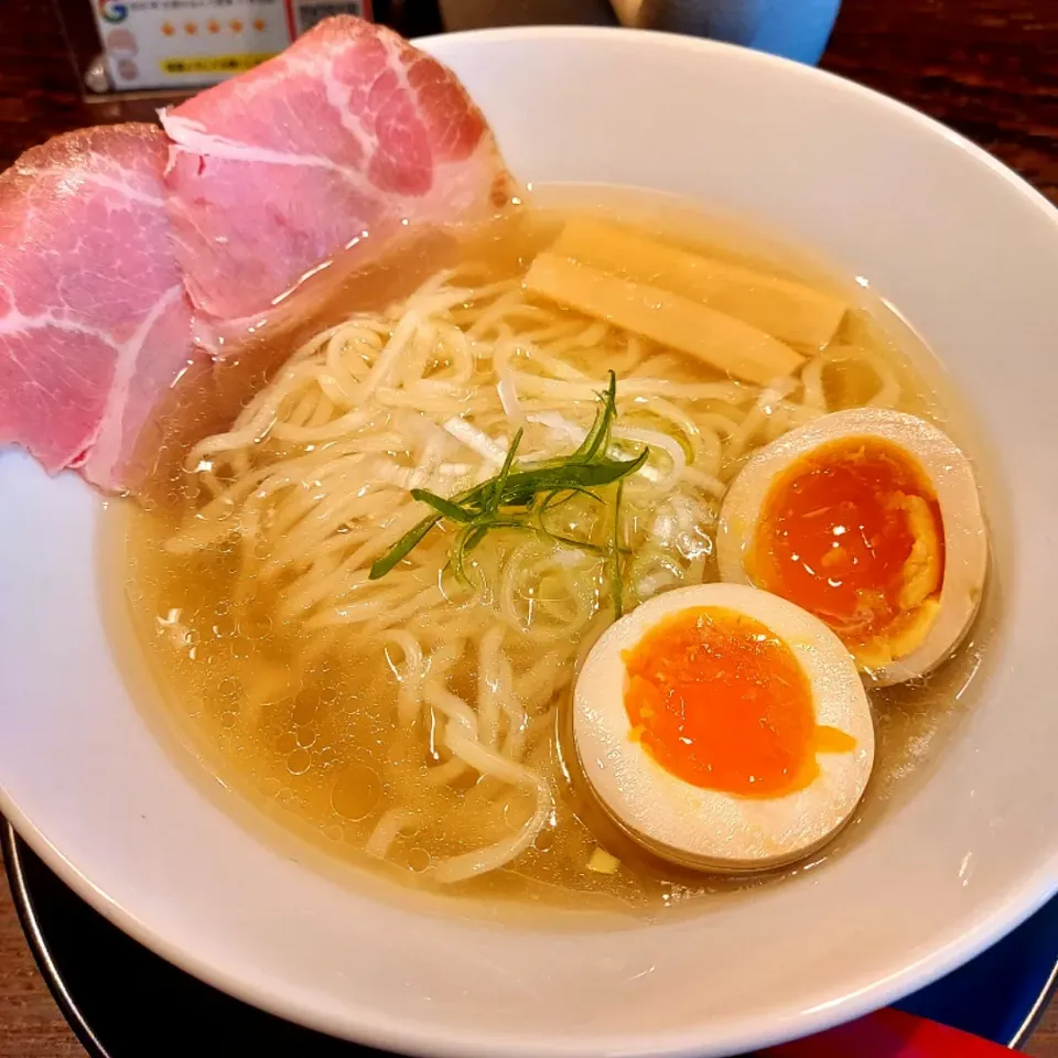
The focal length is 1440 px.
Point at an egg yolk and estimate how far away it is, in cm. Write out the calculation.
Pixel: (726, 705)
Edge pixels: (638, 644), (817, 772)
Span in pixels = √((817 - 638)² + (772 - 644)²) = 220 px
Physical span ≈ 3.4 cm
Distance from the camera = focal length · physical span / span in pixels = 1440 · 3.4 / 220 = 22.3 cm
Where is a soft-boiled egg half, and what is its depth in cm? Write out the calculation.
Pixel: (723, 727)
Edge pixels: (586, 659), (860, 796)
Span in pixels = √((860 - 586)² + (796 - 659)²) = 306 px
Physical span ≈ 4.7 cm
Distance from the camera = focal length · physical span / span in pixels = 1440 · 4.7 / 306 = 22.1 cm
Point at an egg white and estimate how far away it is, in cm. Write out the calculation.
Pixel: (708, 809)
Edge pixels: (573, 730), (873, 763)
Span in pixels = √((873 - 573)² + (763 - 730)²) = 302 px
Physical span ≈ 4.6 cm
Distance from the camera = focal length · physical span / span in pixels = 1440 · 4.6 / 302 = 21.9 cm
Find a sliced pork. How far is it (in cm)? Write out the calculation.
Pixel: (321, 162)
Edge pixels: (175, 231), (466, 96)
Span in pixels = √((466 - 175)² + (231 - 96)²) = 321 px
Physical span ≈ 6.4 cm
Distance from the camera = focal length · physical span / span in pixels = 1440 · 6.4 / 321 = 28.7 cm
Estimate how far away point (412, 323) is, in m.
0.286
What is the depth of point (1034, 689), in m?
0.222
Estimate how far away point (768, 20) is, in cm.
31.6
